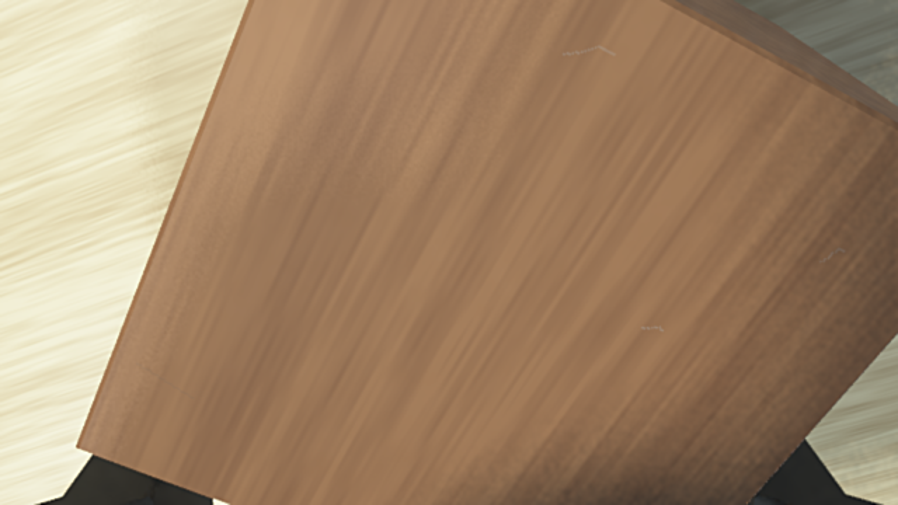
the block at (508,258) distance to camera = 6.9 centimeters.
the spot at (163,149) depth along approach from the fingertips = 1.3 centimeters.
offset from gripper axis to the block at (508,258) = Right by 0.4 centimeters, up by 5.7 centimeters.
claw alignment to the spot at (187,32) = Left by 3.7 centimeters, up by 6.3 centimeters.
